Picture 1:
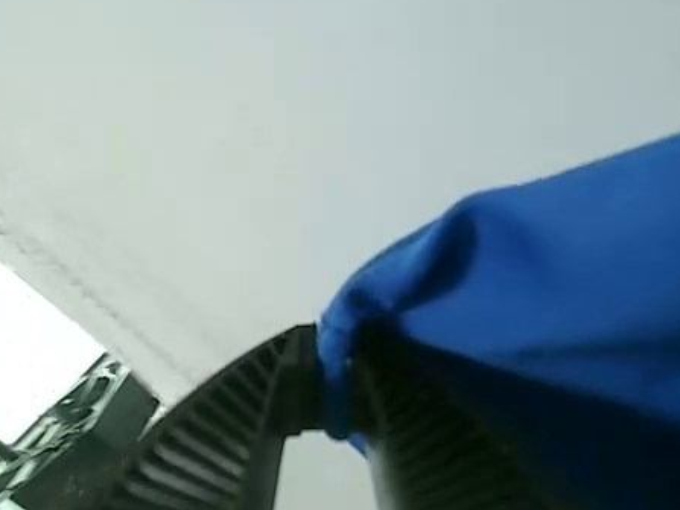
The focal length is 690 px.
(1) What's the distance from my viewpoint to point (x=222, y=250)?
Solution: 686 mm, roughly.
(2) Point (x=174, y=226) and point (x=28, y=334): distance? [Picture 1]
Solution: Roughly 688 mm.
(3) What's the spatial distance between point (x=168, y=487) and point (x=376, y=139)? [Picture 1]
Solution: approx 509 mm
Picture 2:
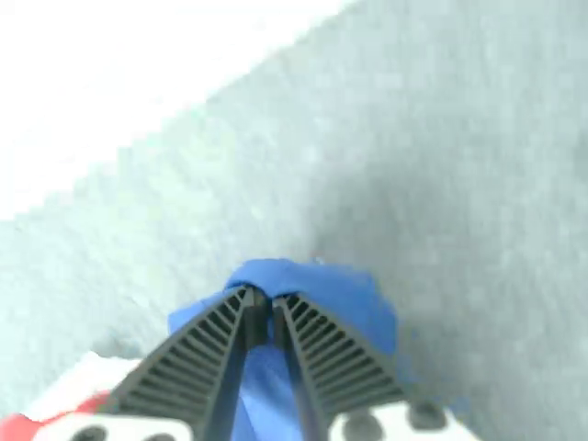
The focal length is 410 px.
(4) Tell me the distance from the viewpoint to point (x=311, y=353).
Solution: Estimated at 99 mm.
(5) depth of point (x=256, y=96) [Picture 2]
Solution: Maybe 425 mm.
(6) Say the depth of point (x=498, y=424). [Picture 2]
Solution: Estimated at 289 mm.
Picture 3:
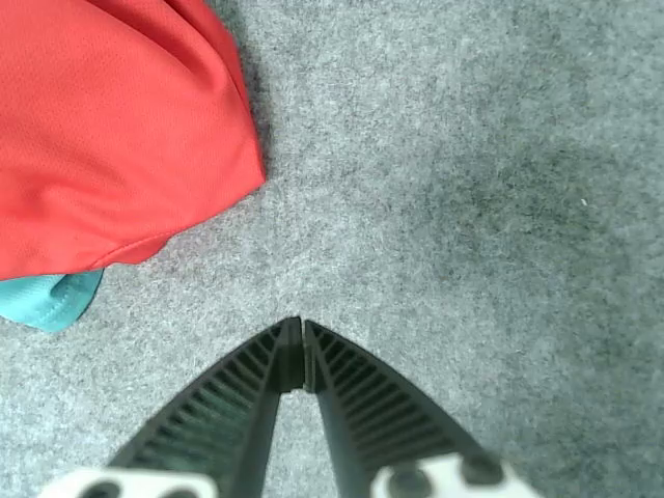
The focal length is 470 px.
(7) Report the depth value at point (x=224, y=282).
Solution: 227 mm, roughly.
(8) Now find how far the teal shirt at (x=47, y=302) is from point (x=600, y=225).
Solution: It's about 247 mm.
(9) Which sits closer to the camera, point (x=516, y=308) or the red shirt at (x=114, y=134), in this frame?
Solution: Going with the red shirt at (x=114, y=134).
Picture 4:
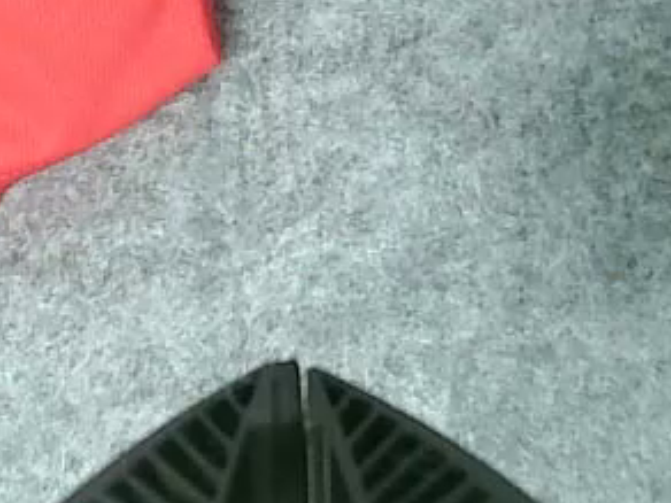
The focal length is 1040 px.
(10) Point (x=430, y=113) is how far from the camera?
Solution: 216 mm or so.
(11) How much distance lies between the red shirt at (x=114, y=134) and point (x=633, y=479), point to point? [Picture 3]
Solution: I get 258 mm.
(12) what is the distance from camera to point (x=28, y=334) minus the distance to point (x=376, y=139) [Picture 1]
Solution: Roughly 657 mm.
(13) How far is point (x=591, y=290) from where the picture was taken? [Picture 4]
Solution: Roughly 212 mm from the viewpoint.
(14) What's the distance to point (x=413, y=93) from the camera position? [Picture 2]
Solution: I'd estimate 379 mm.
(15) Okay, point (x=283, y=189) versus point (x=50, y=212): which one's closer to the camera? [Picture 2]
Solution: point (x=283, y=189)
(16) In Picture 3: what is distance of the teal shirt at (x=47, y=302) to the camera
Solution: Close to 212 mm.
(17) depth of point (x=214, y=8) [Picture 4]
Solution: The camera is 223 mm from point (x=214, y=8).
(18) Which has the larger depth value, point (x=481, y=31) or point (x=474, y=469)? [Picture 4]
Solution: Point (x=481, y=31) is the farther one.
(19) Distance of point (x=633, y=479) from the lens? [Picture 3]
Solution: Roughly 201 mm.
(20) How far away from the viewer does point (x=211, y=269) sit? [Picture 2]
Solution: 381 mm from the camera.
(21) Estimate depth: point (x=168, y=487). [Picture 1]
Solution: I'd say 91 mm.
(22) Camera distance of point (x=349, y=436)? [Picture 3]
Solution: 87 mm, roughly.
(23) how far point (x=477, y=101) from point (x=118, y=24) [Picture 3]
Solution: Straight line: 149 mm.
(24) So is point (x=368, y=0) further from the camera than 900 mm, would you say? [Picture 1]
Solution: no
